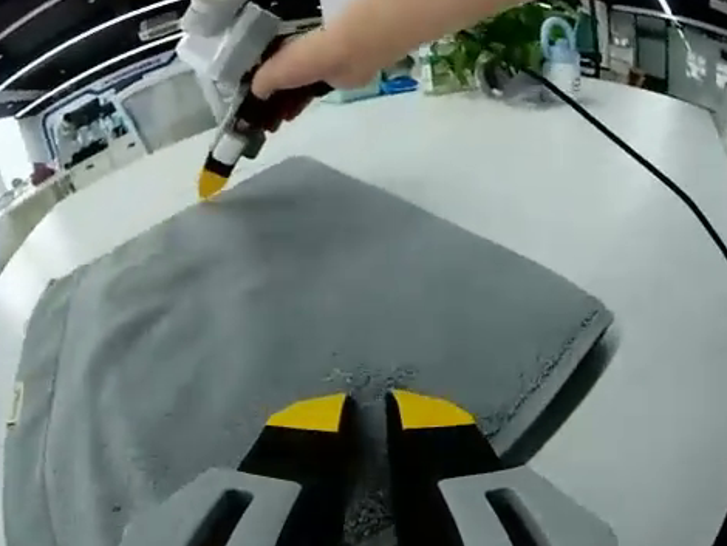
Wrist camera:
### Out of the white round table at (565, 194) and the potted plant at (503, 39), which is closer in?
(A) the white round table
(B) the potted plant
A

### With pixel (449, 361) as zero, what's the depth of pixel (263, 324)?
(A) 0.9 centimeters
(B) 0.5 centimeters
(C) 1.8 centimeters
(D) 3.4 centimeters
D

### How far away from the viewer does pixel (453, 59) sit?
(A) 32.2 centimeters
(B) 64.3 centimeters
B

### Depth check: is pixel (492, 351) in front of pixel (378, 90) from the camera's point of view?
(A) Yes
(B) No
A

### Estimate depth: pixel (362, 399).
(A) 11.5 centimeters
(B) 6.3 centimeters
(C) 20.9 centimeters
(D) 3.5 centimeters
A

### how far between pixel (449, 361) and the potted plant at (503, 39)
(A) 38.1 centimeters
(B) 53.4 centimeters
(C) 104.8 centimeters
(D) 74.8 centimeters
D

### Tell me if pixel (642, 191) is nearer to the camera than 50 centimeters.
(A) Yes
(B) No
A

